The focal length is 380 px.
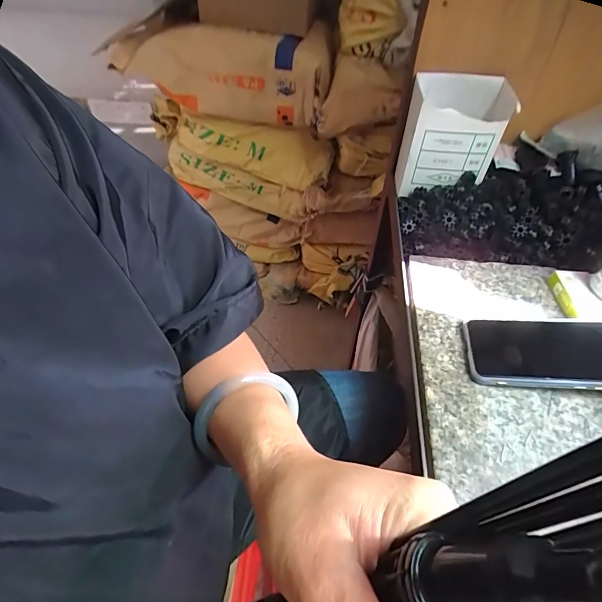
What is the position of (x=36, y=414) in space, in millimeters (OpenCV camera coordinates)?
(-124, 53, 177)

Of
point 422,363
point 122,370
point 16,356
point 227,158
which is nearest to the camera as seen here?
point 16,356

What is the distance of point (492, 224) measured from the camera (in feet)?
1.720

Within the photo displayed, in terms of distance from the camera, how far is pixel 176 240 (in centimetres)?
28.3

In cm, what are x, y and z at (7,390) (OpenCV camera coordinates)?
(-13.1, 4.0, 16.9)

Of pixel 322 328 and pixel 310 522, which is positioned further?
pixel 322 328

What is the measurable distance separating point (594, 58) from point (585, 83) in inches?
1.67

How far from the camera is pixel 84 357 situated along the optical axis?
0.656ft

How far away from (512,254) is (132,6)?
4.813 feet

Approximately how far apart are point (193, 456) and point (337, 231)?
1210 millimetres

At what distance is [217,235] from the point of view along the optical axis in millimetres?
297

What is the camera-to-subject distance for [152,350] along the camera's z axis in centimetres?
23.9

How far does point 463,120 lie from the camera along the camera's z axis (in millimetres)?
480

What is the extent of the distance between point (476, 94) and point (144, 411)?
0.613 metres

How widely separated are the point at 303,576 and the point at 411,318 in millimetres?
323

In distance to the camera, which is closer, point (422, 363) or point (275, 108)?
point (422, 363)

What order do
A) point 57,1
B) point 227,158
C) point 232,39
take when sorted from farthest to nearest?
point 57,1 > point 227,158 > point 232,39

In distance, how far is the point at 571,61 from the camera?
0.496m

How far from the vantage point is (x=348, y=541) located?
133 millimetres

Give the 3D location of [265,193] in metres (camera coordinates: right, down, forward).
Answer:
(-0.112, -0.343, 1.209)

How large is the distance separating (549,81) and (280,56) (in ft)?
2.024

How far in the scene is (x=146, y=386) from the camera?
0.231m

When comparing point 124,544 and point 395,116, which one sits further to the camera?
point 395,116
